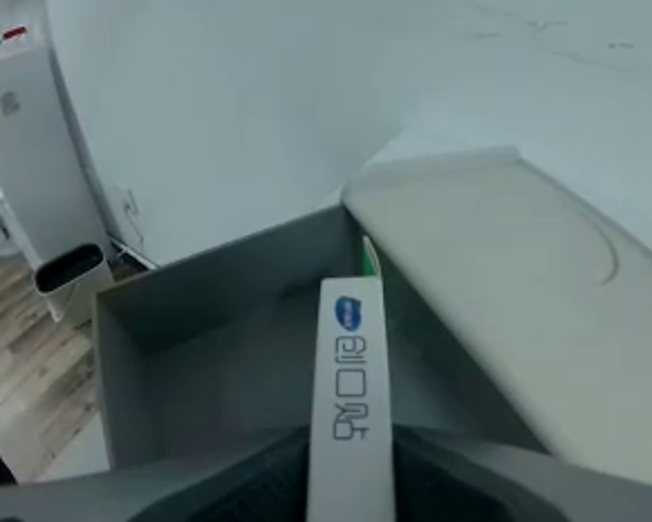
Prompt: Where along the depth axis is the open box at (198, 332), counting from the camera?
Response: 171 mm

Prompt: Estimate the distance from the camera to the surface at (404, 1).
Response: 316 mm

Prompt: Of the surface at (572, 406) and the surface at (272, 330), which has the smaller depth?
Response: the surface at (572, 406)

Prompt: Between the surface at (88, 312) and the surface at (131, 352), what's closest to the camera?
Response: the surface at (131, 352)

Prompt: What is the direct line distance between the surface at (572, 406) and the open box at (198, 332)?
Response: 167 mm

